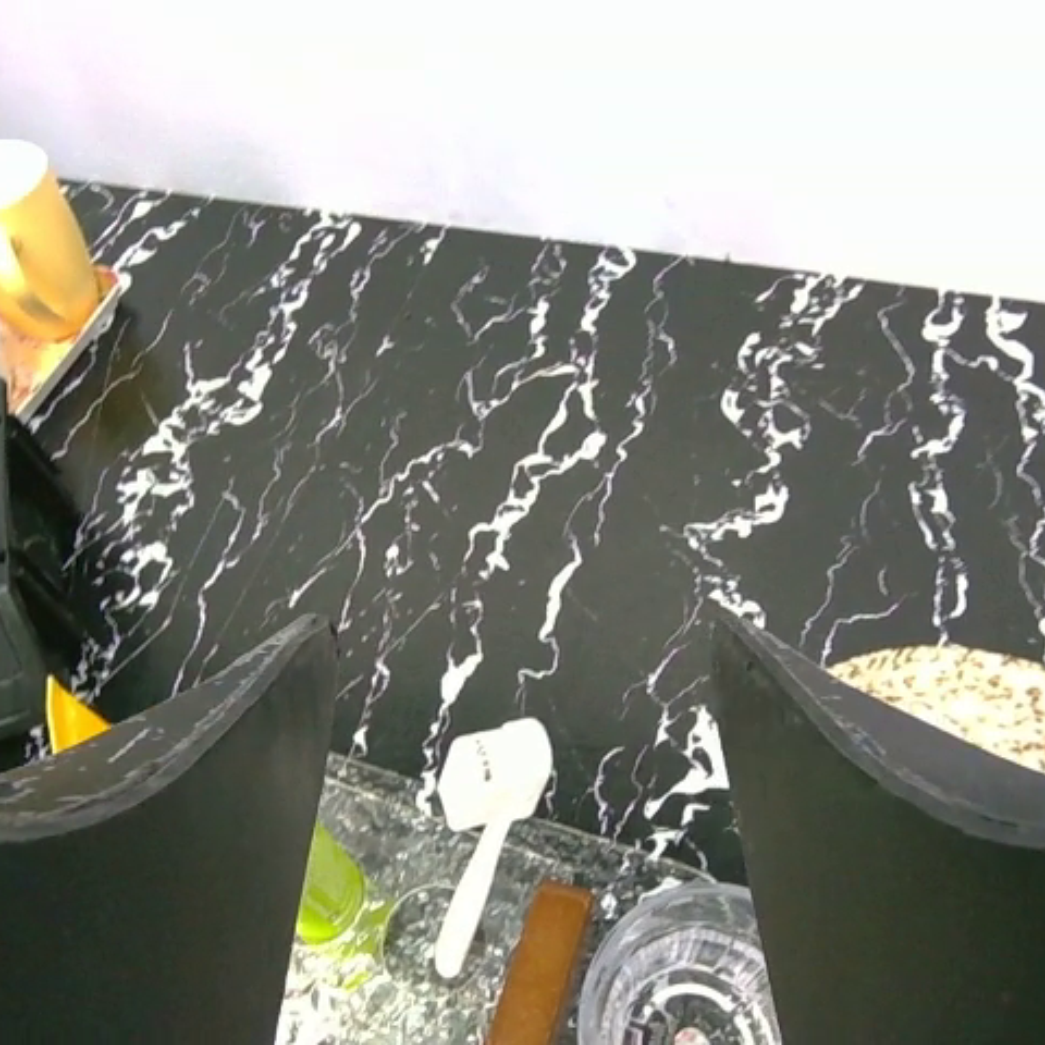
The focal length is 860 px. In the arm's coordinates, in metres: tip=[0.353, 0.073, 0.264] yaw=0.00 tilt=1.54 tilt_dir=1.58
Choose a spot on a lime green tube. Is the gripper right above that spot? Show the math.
Lime green tube: pixel (334, 893)
Going straight down, the gripper lands at: (545, 774)
Gap right in the image ~ -0.075 m
Gap up in the image ~ 0.003 m
Image right, in the arm's axes = (cos(yaw), sin(yaw)) = (cos(0.00), sin(0.00)) = (1.000, 0.000)
Image up, in the arm's axes = (-sin(yaw), cos(yaw)) = (0.000, 1.000)
Move = gap right * image right + gap up * image up = -0.075 * (1.000, 0.000) + 0.003 * (0.000, 1.000) = (-0.075, 0.003) m
New position = tip + move = (0.353, 0.073) + (-0.075, 0.003) = (0.278, 0.076) m
Length of the move = sqrt((-0.075)**2 + 0.003**2) = 0.075 m
Lined up (within 0.02 m)? 0.075 >= 0.02, so no
